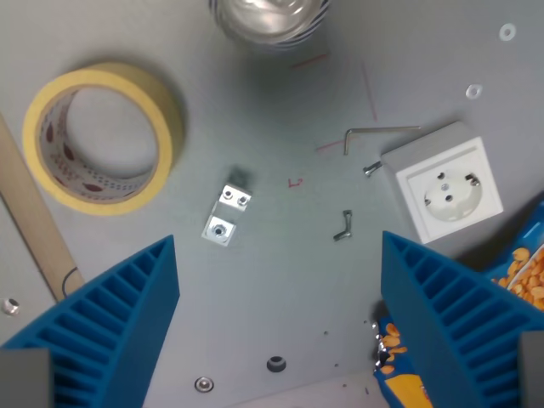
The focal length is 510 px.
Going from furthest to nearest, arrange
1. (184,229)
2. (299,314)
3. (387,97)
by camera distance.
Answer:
1. (299,314)
2. (184,229)
3. (387,97)

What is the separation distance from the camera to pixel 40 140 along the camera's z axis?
0.35 metres

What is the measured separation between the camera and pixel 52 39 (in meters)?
0.37

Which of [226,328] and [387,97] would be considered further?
[226,328]

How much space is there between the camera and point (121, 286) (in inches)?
4.82

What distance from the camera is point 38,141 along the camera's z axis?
352 millimetres

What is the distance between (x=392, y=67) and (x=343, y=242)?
0.15 metres

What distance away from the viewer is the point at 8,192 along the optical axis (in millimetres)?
416

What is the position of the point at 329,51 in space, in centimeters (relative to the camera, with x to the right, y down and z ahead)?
(4.1, -12.0, 37.7)

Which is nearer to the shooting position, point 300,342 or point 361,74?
point 361,74

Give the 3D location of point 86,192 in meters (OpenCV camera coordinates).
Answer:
(-0.134, -0.017, 0.372)

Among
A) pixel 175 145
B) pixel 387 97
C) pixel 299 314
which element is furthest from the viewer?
pixel 299 314

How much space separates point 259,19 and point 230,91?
0.13 metres

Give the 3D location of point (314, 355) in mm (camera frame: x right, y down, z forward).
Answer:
(39, 130, 480)

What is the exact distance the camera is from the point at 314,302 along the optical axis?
0.46 meters

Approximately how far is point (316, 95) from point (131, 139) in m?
0.15

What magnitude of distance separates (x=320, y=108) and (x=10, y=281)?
0.30 metres

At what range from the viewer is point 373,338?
1.553 ft

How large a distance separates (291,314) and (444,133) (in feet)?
0.66

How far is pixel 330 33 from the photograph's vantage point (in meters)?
0.37

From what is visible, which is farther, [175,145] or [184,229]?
[184,229]

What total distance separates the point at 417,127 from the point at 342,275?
14.0 cm

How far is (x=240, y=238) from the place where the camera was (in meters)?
0.43
